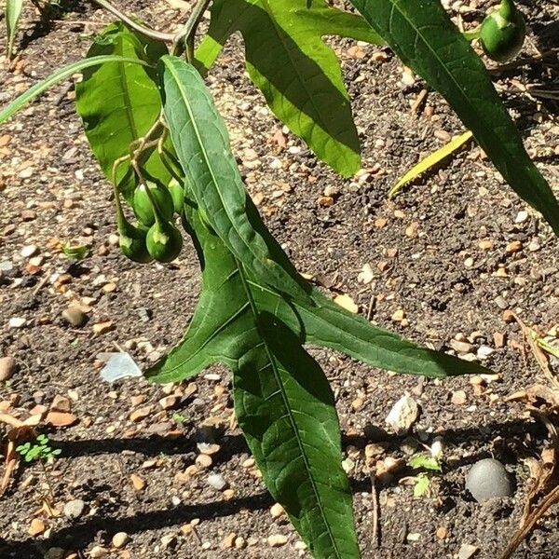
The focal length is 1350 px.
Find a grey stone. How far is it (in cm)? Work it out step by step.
Location: (488, 480)
Endpoints: (466, 477), (511, 484)
Apparent size = √((511 - 466)² + (484 - 477)²) = 46 px
Real size ≈ 2.6 cm
Distance from the camera = focal length · real size / apparent size = 1350 · 2.6 / 46 = 76.3 cm
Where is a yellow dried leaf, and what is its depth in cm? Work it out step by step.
Location: (430, 161)
Endpoints: (388, 192), (470, 132)
Apparent size = √((470 - 388)² + (192 - 132)²) = 102 px
Real size ≈ 6.8 cm
Distance from the camera = focal length · real size / apparent size = 1350 · 6.8 / 102 = 90.0 cm
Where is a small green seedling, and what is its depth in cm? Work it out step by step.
Location: (38, 450)
Endpoints: (17, 450), (61, 450)
Apparent size = 61 - 17 = 44 px
Real size ≈ 2.7 cm
Distance from the camera = focal length · real size / apparent size = 1350 · 2.7 / 44 = 82.8 cm
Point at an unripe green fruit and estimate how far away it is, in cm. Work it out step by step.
Location: (147, 206)
Endpoints: (132, 203), (172, 204)
Apparent size = √((172 - 132)² + (204 - 203)²) = 40 px
Real size ≈ 1.7 cm
Distance from the camera = focal length · real size / apparent size = 1350 · 1.7 / 40 = 57.4 cm
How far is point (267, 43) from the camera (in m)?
0.633
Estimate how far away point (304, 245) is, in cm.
88.7
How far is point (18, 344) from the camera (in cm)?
86.5
